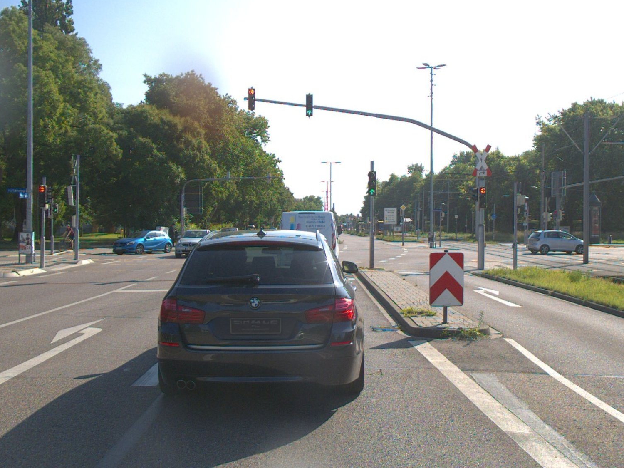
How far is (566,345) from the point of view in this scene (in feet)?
29.2

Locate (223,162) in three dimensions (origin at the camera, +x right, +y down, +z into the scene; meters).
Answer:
(-8.81, -6.79, 66.90)

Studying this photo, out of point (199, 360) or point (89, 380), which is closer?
point (199, 360)

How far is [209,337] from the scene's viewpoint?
5.25m

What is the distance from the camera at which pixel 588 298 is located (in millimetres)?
14468

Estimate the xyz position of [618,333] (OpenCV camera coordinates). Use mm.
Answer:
(4619, 1434, 10098)

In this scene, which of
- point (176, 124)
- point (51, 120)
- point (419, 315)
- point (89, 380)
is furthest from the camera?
point (176, 124)

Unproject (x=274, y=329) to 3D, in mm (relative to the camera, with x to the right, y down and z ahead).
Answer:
(-290, 707, 5229)

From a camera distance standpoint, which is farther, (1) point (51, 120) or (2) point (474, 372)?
(1) point (51, 120)

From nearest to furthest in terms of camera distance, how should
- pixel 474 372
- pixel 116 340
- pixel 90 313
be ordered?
pixel 474 372 → pixel 116 340 → pixel 90 313

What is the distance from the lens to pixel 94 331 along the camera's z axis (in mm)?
10098

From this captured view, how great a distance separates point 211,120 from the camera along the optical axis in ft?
209

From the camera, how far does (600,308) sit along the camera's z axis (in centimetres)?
1372

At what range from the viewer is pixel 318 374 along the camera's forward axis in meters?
5.12

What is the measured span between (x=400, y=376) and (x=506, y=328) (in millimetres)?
3677

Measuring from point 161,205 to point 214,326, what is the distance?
2240 inches

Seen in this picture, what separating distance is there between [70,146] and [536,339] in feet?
166

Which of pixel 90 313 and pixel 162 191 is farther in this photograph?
pixel 162 191

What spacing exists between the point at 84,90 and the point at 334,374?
52.6 m

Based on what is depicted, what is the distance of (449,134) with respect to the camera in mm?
26869

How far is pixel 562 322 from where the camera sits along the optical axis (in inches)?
439

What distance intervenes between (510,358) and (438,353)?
2.78ft

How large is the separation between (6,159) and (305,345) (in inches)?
2146
